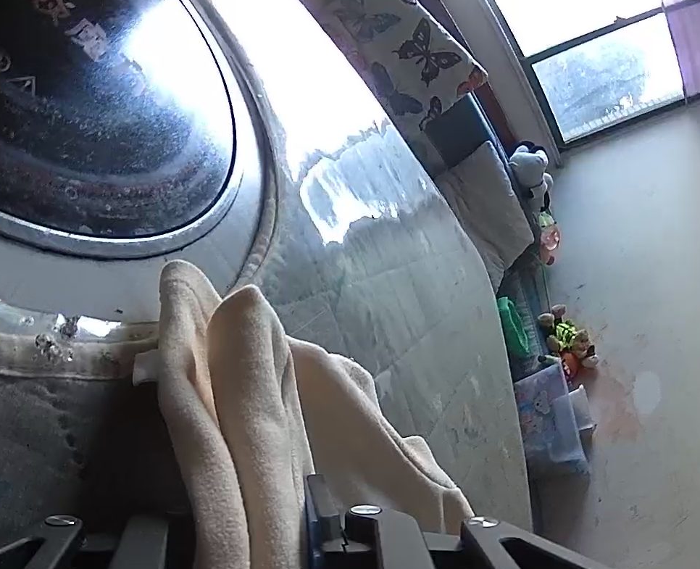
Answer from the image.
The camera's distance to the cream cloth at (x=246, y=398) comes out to 5.1 inches.
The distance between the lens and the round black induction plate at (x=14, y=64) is 6.4 inches.
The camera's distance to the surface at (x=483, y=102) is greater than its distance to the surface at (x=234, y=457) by 86.9 inches.
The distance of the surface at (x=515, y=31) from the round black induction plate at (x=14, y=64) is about 116.5 inches.
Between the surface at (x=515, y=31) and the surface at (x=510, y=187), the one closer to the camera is the surface at (x=510, y=187).
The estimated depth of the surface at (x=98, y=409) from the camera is 5.6 inches.
